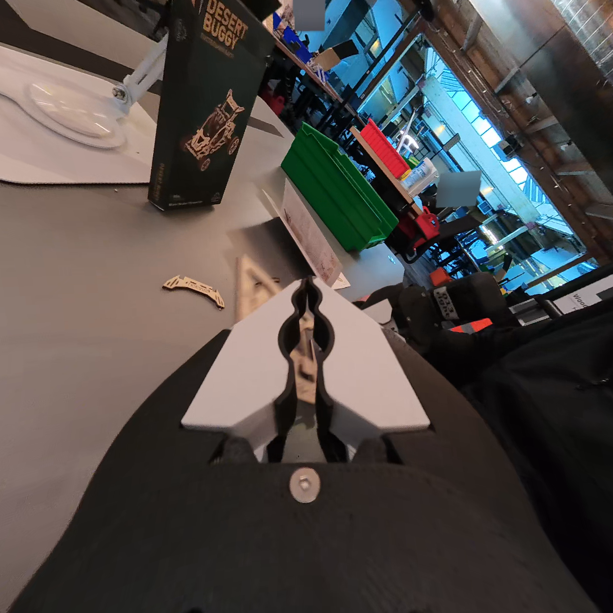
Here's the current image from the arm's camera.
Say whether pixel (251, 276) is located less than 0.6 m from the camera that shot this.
Yep.
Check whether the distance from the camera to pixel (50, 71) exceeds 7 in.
Yep.
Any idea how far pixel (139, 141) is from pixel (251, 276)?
209 mm.
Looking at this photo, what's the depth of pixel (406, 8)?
4856 mm.
